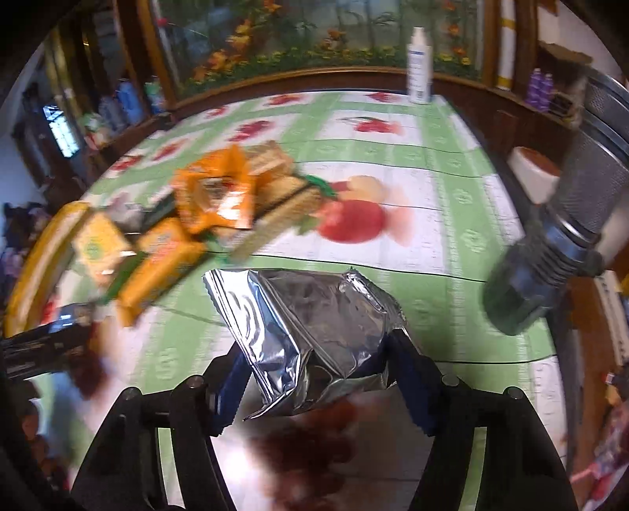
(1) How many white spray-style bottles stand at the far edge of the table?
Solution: One
(2) Range to the crinkled silver pouch at pixel <315, 315>? Report lengths in cm. Answer in a sentence.
Solution: The crinkled silver pouch at pixel <315, 315> sits about 9 cm away.
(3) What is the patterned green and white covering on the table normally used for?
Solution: Protecting and decorating the table
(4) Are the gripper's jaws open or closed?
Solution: Open, around an object
